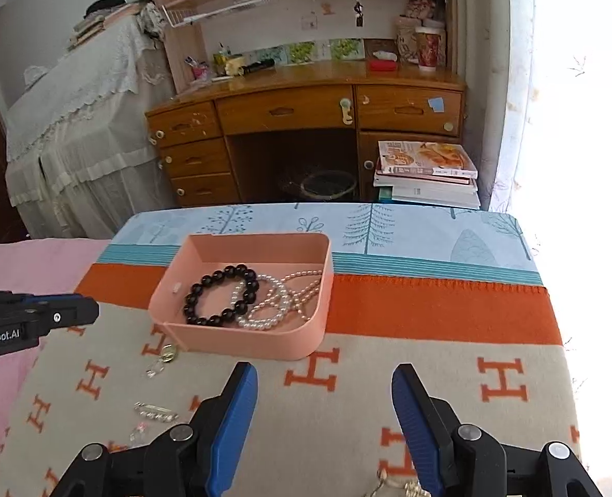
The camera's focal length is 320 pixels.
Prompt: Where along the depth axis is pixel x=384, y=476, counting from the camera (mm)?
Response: 185 mm

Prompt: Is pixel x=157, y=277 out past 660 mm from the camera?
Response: no

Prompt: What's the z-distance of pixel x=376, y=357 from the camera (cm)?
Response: 26.6 cm

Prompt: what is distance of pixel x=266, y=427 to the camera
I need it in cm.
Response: 23.1 cm

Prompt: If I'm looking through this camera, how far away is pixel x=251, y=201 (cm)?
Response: 137.3 cm

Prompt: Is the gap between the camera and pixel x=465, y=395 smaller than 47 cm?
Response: yes

